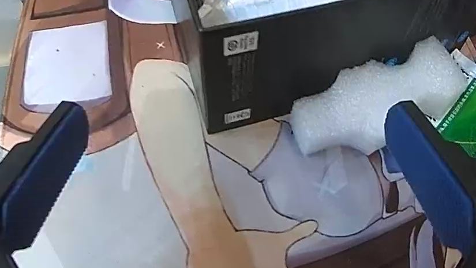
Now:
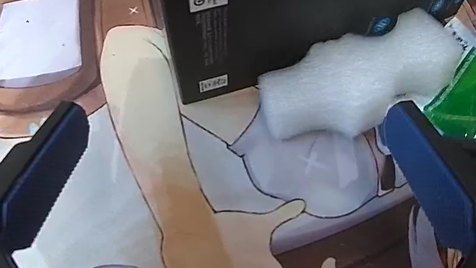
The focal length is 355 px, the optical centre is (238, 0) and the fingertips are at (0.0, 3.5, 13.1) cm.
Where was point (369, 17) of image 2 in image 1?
[381, 54]
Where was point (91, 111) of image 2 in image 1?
[121, 136]
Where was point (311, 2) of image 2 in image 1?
[329, 43]
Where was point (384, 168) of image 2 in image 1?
[389, 193]
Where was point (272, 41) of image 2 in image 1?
[292, 77]
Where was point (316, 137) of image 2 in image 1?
[329, 163]
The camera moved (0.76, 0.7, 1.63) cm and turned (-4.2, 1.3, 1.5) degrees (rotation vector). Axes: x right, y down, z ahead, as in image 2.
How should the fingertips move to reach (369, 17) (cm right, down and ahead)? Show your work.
Match in image 1: (381, 54)
Lens distortion: too large to triangulate
Estimated depth ~ 15.6 cm
Right of the camera ~ 6.1 cm
Down from the camera ~ 0.8 cm
From the fingertips = (right, down, depth) - fingertips = (6.1, 0.8, 15.6) - (0.0, 3.5, 13.1) = (6.1, -2.7, 2.5) cm
Is that point where the fingertips would close? no
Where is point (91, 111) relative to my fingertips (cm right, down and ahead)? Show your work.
Match in image 1: (121, 136)
Lens distortion: too large to triangulate
Estimated depth ~ 15.0 cm
Right of the camera ~ -6.9 cm
Down from the camera ~ 5.2 cm
From the fingertips = (right, down, depth) - fingertips = (-6.9, 5.2, 15.0) - (0.0, 3.5, 13.1) = (-6.9, 1.7, 1.9) cm
Is that point where the fingertips would close? no
